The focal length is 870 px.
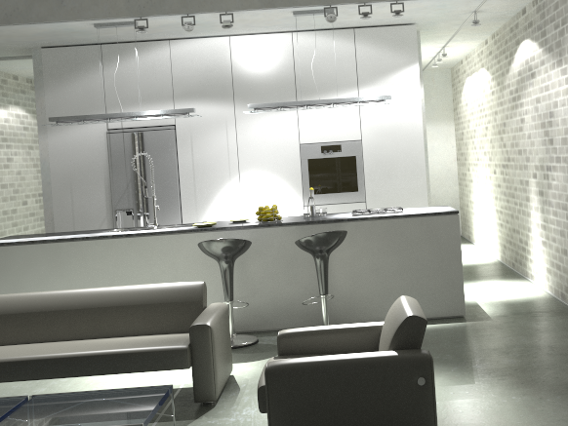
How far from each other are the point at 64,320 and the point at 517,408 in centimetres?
320

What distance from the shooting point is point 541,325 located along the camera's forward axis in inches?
285

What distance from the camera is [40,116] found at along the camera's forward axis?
9.93 metres

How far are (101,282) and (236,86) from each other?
2.88 m

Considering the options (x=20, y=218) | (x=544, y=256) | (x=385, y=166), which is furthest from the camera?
(x=20, y=218)

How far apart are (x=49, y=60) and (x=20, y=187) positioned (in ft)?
5.50

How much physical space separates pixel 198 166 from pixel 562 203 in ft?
13.4

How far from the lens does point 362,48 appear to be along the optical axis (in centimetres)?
963

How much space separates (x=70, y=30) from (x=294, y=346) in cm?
512

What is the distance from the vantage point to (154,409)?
4779mm

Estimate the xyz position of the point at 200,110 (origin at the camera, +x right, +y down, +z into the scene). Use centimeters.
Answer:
(-93, -115, 980)

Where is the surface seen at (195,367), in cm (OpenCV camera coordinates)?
(-56, 99, 565)

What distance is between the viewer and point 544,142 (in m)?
8.45

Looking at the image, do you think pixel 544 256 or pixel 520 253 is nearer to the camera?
pixel 544 256

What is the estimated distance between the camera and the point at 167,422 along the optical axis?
17.8 ft

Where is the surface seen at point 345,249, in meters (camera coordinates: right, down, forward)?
(0.57, 0.33, 7.88)

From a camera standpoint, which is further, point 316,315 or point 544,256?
point 544,256

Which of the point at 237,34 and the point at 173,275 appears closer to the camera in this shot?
the point at 173,275

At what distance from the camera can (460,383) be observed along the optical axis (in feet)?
18.6

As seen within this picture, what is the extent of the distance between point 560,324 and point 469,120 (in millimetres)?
6606

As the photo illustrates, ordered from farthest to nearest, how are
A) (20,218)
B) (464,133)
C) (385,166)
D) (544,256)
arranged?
(464,133) > (20,218) > (385,166) > (544,256)

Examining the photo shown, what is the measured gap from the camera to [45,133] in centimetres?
993

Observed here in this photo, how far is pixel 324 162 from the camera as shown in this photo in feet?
32.0
